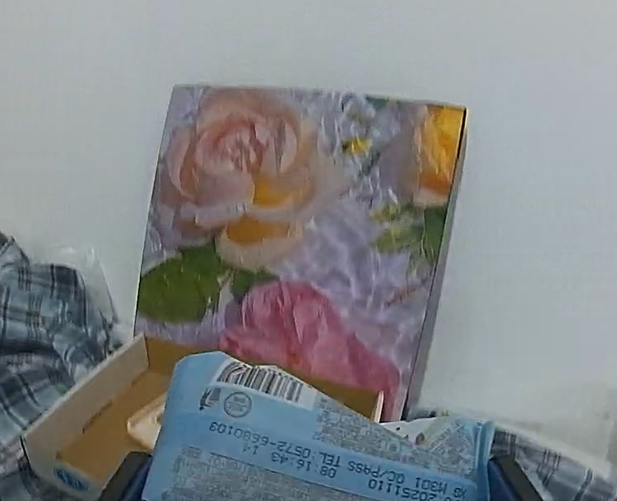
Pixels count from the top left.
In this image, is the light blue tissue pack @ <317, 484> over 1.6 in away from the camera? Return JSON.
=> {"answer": true}
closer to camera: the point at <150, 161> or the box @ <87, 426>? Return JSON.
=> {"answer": "box @ <87, 426>"}
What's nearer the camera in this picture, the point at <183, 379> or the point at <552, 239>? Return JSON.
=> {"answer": "point at <183, 379>"}
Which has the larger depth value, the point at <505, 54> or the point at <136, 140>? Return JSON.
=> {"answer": "point at <136, 140>"}
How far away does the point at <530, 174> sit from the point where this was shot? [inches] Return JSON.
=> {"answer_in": 16.7}
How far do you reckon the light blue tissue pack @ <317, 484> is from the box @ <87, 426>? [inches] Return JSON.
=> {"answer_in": 14.6}
